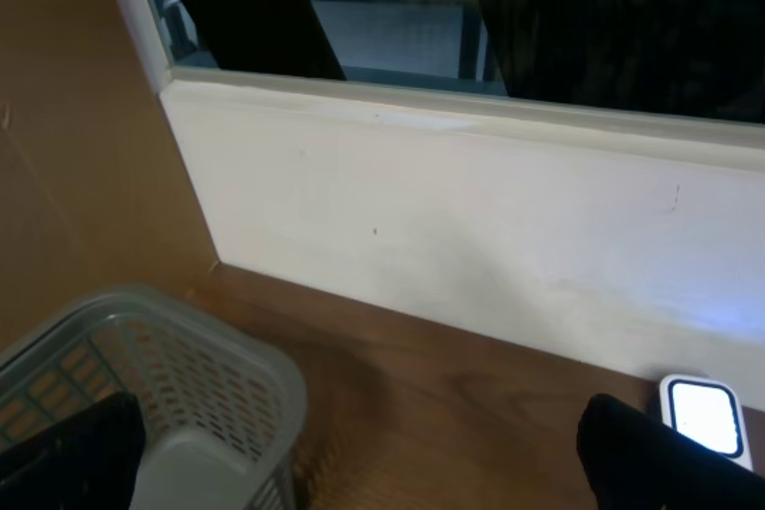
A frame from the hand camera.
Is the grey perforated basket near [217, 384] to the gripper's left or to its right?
left

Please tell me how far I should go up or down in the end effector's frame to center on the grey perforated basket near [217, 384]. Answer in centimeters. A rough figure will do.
28 down

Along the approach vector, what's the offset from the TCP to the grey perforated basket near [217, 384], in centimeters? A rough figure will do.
32

